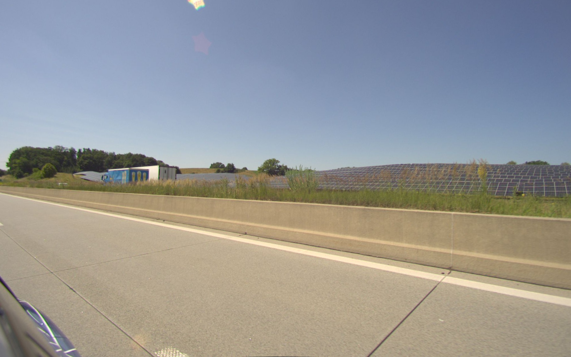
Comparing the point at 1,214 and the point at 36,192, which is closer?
the point at 1,214

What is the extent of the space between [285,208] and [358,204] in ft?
5.94

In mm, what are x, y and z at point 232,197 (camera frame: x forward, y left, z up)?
(9155, 1491, -590)

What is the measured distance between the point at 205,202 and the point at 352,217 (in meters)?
5.21

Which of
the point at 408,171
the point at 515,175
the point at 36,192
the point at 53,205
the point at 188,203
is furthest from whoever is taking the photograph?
the point at 515,175

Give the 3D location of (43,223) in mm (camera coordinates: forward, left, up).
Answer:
(10705, 8579, -1617)

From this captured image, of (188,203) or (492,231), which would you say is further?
(188,203)

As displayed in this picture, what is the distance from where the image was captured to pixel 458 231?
485 centimetres

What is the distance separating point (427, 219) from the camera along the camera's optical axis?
5176 millimetres

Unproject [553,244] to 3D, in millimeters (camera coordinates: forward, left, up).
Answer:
(4072, -3734, -890)

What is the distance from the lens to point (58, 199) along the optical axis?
70.5 feet

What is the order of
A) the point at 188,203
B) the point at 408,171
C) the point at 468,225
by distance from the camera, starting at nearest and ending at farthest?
the point at 468,225, the point at 408,171, the point at 188,203

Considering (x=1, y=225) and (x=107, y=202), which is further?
(x=107, y=202)

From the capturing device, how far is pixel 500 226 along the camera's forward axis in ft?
14.8

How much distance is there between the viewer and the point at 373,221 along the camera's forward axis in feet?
19.0

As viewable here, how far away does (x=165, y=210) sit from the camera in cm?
1121

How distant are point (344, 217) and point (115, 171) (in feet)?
133

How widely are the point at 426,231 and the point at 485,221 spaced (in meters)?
0.87

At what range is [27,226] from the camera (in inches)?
397

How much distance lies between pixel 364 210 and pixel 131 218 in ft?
32.5

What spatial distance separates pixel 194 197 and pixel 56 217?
6766mm

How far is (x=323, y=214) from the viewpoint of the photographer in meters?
6.60

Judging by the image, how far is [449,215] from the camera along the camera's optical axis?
4.94 m
